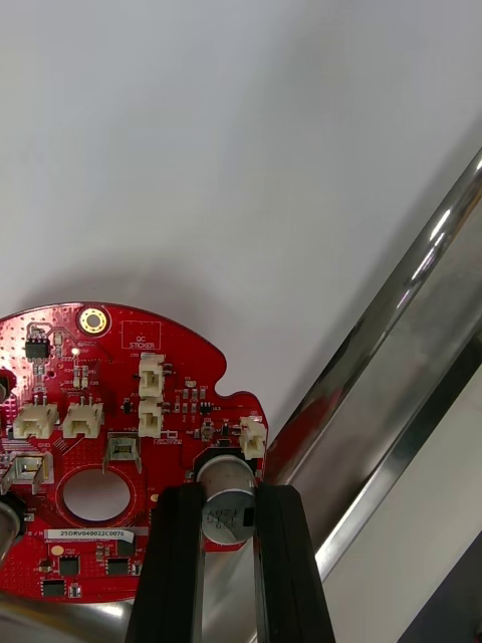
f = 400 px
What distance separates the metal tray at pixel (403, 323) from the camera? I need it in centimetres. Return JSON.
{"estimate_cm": 13.2}

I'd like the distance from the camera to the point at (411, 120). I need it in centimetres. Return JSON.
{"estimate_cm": 12.8}

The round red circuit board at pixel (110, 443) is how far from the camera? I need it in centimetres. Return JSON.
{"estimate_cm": 10.7}

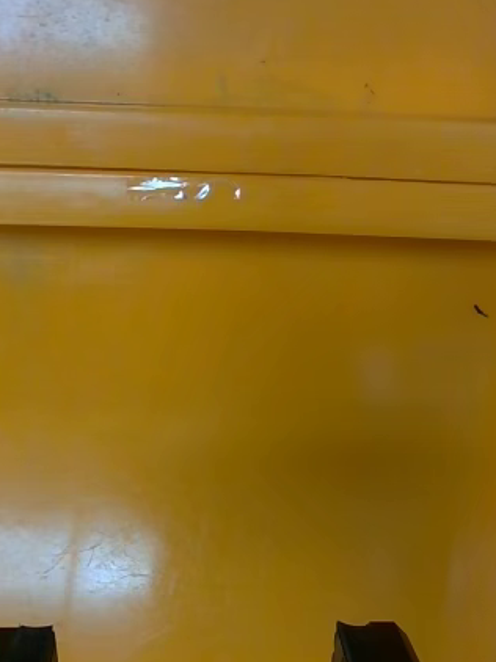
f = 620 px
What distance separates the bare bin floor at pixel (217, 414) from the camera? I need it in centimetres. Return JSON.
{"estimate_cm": 25.7}

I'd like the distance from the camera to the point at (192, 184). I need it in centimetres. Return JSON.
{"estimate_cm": 16.9}

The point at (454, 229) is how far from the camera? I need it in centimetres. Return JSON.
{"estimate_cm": 18.0}

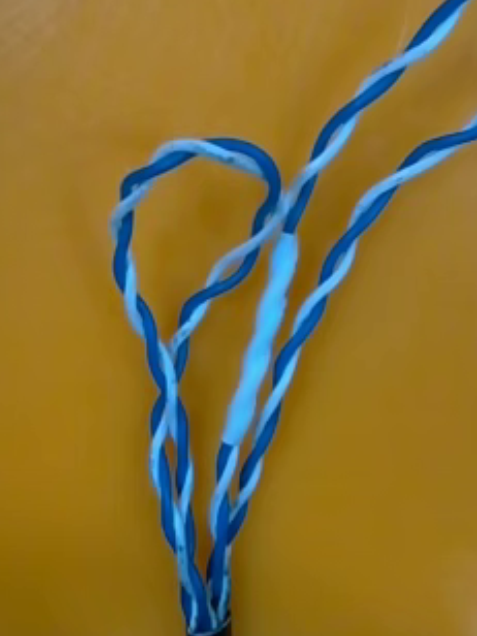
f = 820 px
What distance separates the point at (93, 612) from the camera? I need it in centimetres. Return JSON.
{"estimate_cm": 9.9}

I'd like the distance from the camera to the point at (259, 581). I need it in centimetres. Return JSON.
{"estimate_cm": 9.7}

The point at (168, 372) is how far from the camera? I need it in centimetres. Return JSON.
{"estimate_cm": 8.7}

